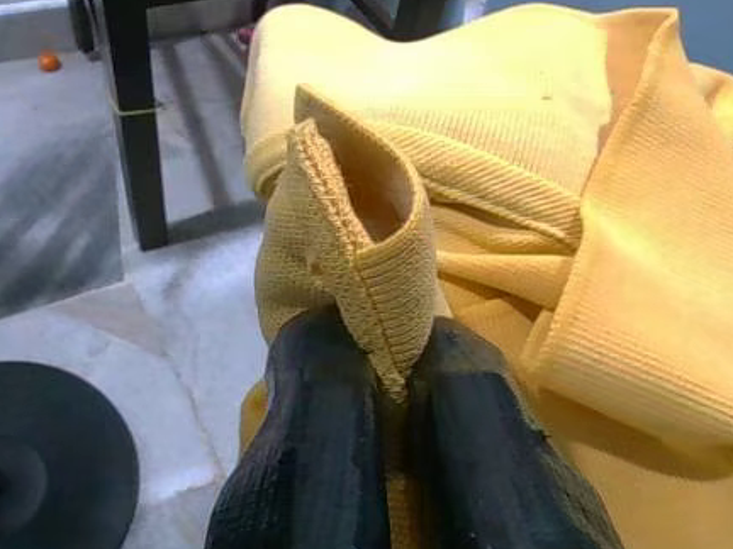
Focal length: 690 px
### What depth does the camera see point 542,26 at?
0.162 m

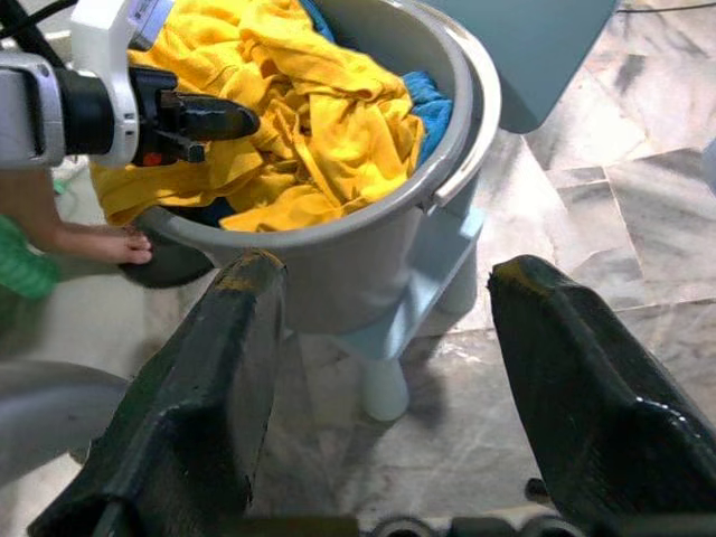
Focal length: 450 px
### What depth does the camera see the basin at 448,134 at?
0.352 m

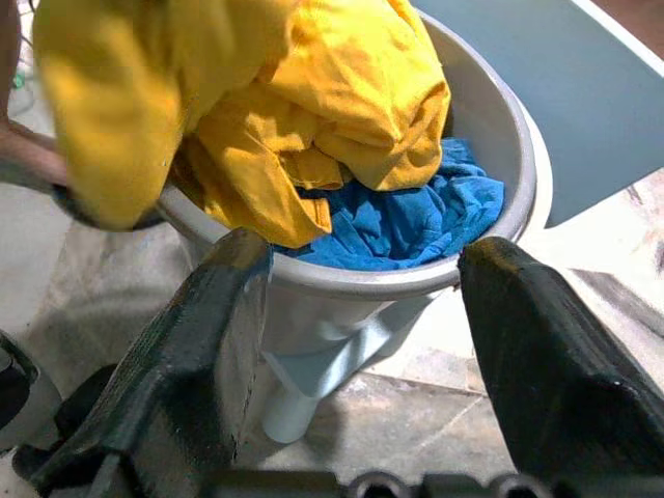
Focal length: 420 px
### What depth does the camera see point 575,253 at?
1.087 m

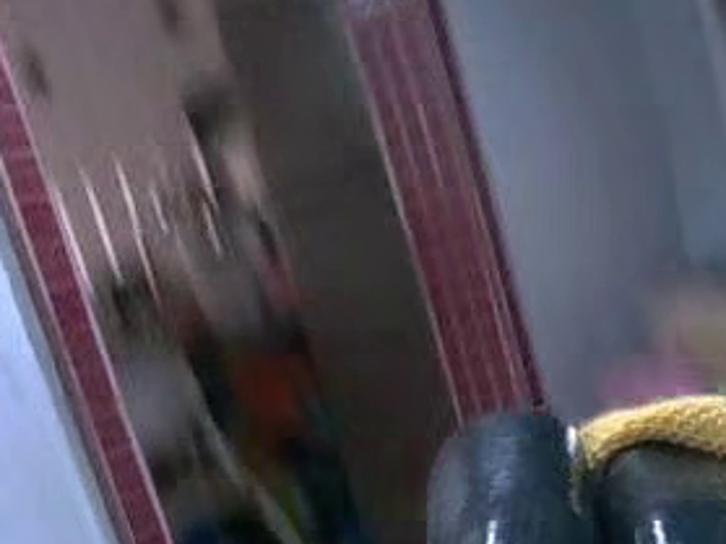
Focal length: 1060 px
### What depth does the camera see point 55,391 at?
1.191 m

